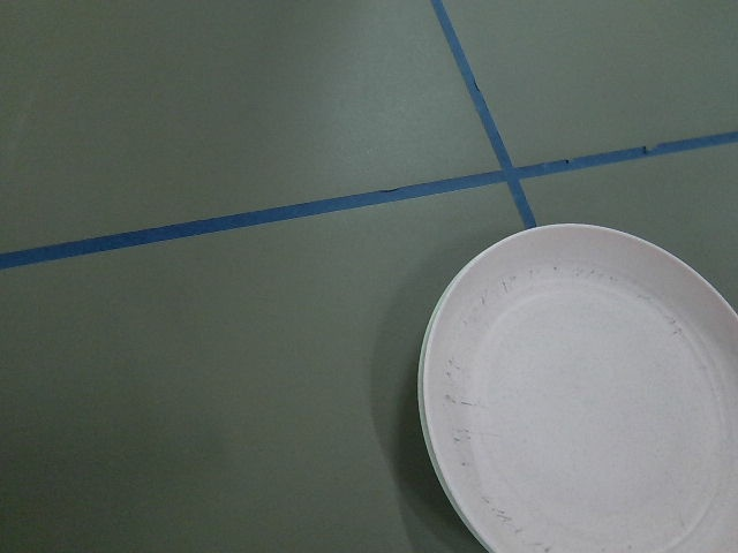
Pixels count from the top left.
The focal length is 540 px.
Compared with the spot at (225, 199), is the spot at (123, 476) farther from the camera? no
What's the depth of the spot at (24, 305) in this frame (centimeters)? 31.3
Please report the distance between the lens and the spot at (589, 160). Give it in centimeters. 41.8
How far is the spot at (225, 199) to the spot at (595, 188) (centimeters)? 27.4
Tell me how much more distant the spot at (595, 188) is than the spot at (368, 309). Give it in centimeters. 6.4
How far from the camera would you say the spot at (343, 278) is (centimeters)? 35.0
